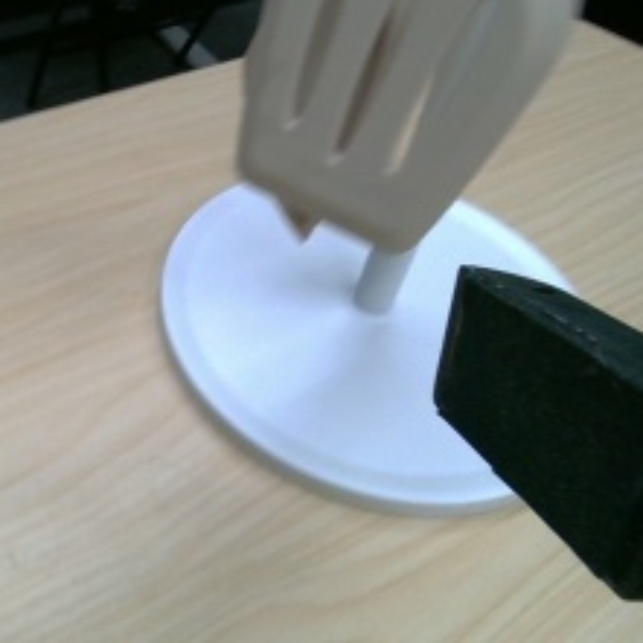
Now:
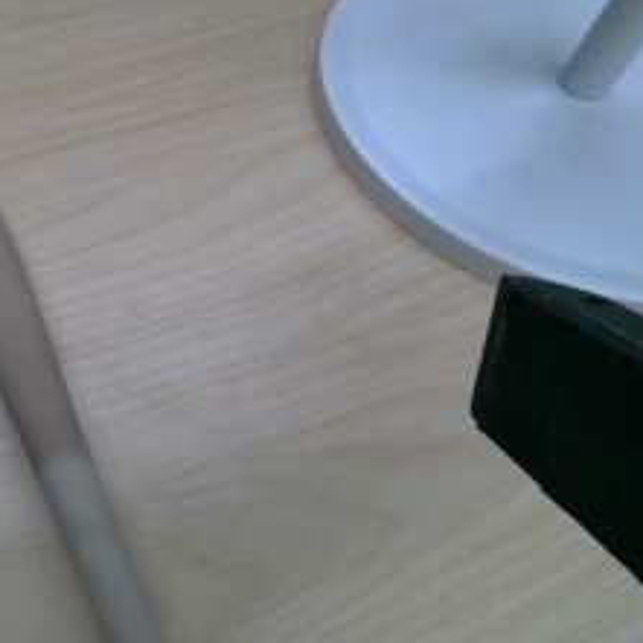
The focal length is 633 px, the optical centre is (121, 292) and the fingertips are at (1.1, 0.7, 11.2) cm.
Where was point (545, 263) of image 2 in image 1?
[351, 473]
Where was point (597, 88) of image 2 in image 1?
[381, 306]
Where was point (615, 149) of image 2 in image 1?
[400, 359]
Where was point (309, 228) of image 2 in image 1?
[162, 459]
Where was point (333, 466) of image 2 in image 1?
out of view
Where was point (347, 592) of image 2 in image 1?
out of view
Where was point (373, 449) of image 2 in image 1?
out of view
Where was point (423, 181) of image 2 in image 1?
[249, 406]
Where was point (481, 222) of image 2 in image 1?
[296, 438]
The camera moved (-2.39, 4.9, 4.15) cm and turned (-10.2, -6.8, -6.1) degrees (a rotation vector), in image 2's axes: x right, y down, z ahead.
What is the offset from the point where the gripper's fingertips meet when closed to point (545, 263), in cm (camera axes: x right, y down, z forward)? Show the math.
Same point in image 1: (351, 473)
Lens distortion: small
With the camera's turn undone = (351, 473) rotated by (10.2, 6.8, 6.1) degrees = (414, 389)
Parallax in x = 414 − 545 = -131 px
Pixels from centre = 414 − 121 = 293 px
Depth = (focal length × move right − pixels from centre × move ahead) ÷ parallax = (633 × (-2.39) − 293 × 4.15) ÷ (-131) = (-1512.87 − 1215.95) ÷ (-131) = -2728.82 ÷ (-131) = 20.8 cm
Right of the camera ≈ 14.1 cm
Down from the camera ≈ -1.0 cm
From the fingertips = (right, down, depth) − fingertips = (14.1, -1.0, 20.8) − (1.1, 0.7, 11.2) = (13.0, -1.7, 9.6) cm
Between the fingers? no
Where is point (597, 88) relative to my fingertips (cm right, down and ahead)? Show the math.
Same point in image 1: (381, 306)
Lens distortion: small
With the camera's turn undone = (381, 306) rotated by (10.2, 6.8, 6.1) degrees = (479, 224)
Parallax in y = 224 − 88 = 136 px
Pixels from centre = 224 − 292 = -68 px
Depth = (focal length × move down − pixels from centre × move ahead) ÷ parallax = (633 × 4.9 − (-68) × 4.15) ÷ 136 = (3101.7 − (-282.2)) ÷ 136 = 3383.9 ÷ 136 = 24.9 cm
Right of the camera ≈ 19.0 cm
Down from the camera ≈ -8.1 cm
From the fingertips = (right, down, depth) − fingertips = (19.0, -8.1, 24.9) − (1.1, 0.7, 11.2) = (17.9, -8.8, 13.7) cm
Between the fingers? no
